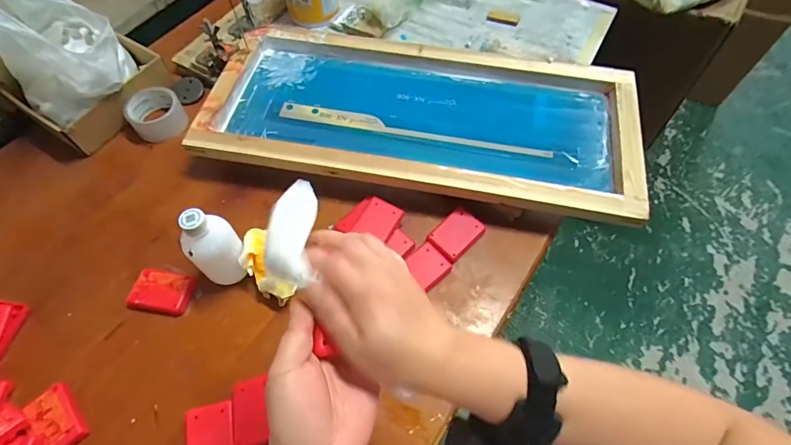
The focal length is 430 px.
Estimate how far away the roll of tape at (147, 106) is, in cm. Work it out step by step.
Endpoints: (140, 90), (169, 139)
Physical size ~ 10.0 cm
Size in pixels = sqrt((169 - 140)**2 + (139 - 90)**2) = 57 px
Depth = focal length * physical size / size in pixels = 430 * 10.0 / 57 = 75.4 cm
